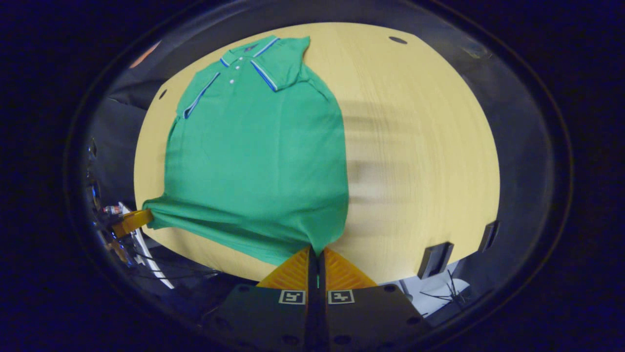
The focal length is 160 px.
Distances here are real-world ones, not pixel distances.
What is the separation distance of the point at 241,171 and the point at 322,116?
0.488ft

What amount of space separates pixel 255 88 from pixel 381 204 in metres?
0.302

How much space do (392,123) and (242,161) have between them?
9.10 inches

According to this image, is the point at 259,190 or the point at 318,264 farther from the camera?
the point at 259,190

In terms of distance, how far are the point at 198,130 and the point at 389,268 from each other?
17.44 inches

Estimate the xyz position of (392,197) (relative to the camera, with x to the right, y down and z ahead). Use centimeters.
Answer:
(10.6, 2.5, 19.0)

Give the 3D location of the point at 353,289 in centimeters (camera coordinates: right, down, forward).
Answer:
(2.3, 7.0, 6.6)

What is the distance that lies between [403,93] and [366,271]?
1.101ft

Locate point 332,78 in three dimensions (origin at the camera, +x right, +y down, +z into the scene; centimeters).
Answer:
(3.2, -19.5, 21.0)

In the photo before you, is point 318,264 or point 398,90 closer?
point 318,264

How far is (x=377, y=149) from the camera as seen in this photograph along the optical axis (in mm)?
194

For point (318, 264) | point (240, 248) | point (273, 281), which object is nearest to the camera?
point (273, 281)

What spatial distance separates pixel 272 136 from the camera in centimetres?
21.2

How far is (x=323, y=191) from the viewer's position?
0.663 ft

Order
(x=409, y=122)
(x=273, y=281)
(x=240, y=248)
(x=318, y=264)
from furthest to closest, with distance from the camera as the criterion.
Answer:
(x=240, y=248) > (x=409, y=122) > (x=318, y=264) > (x=273, y=281)

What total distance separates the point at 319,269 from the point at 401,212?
0.483 feet

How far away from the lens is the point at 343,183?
199 mm

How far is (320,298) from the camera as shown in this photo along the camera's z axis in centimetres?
6.5

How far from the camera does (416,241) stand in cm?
18.4

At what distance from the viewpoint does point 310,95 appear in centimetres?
21.1

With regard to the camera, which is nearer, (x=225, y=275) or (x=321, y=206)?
(x=321, y=206)

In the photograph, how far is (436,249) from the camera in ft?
0.546

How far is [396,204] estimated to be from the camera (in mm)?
189
